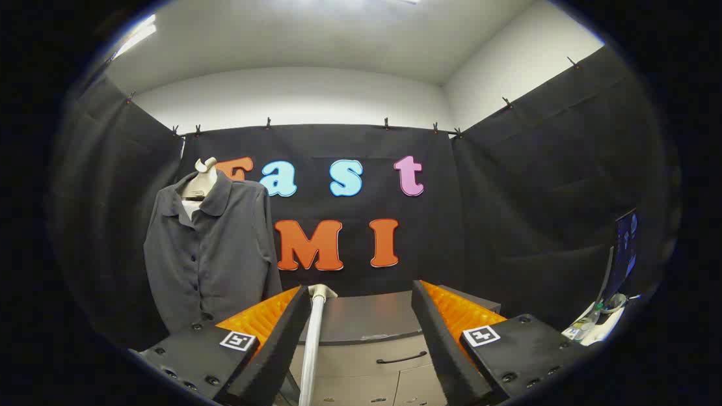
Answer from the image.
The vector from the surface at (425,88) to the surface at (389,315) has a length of 9 feet.
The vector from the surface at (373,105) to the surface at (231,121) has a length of 5 feet.
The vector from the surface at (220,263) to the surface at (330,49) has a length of 8 feet.
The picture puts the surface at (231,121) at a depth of 5 feet.
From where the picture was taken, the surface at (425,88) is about 7 feet away.
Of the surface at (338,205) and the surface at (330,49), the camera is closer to the surface at (338,205).
